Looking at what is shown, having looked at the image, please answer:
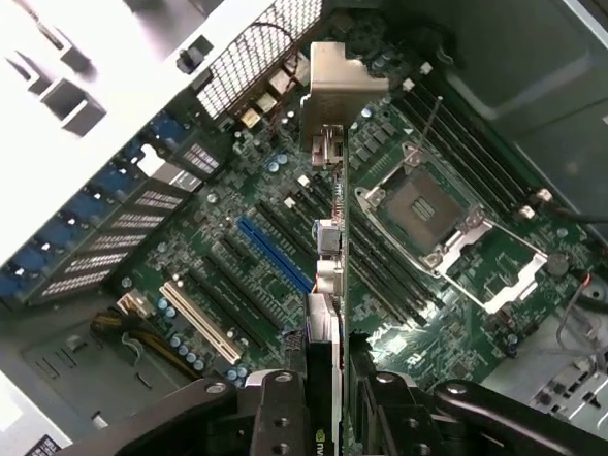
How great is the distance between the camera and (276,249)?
0.341m

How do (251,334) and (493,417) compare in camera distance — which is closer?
(493,417)

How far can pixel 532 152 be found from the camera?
13.12 inches

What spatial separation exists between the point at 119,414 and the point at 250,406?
18.0 cm

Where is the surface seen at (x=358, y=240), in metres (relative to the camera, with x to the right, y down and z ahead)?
(0.046, 0.011, 0.341)

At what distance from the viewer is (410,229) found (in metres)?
0.344

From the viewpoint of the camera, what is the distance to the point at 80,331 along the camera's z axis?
0.269 m

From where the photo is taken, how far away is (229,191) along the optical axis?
1.122ft

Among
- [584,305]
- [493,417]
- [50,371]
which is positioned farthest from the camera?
[584,305]

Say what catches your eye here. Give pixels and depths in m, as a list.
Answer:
- open CPU socket (438, 218): 0.344 m
- gpu (323, 286): 0.154 m

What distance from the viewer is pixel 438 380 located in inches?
13.57

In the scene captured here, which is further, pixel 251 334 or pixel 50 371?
pixel 251 334

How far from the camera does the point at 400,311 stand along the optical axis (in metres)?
0.343

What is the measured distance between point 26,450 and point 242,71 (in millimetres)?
244

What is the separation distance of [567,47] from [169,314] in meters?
0.329

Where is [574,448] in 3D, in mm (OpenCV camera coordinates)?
(51, 42, 76)

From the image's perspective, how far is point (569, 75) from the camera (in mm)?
246

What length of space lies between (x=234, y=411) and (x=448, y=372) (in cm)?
29.5
